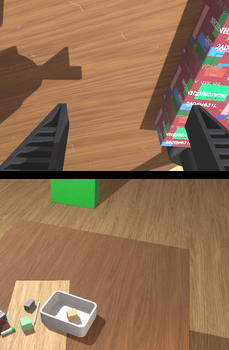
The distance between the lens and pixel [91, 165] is 43 centimetres.
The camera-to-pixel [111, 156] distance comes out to 41 centimetres.
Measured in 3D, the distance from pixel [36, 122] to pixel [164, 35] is 22 centimetres.
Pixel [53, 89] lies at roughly 30 centimetres from the camera.
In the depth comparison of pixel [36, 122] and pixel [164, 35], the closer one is pixel [164, 35].
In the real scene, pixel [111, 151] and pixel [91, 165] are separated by 6 centimetres, point to point.
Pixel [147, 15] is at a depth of 23 centimetres.
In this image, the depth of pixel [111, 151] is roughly 40 centimetres.
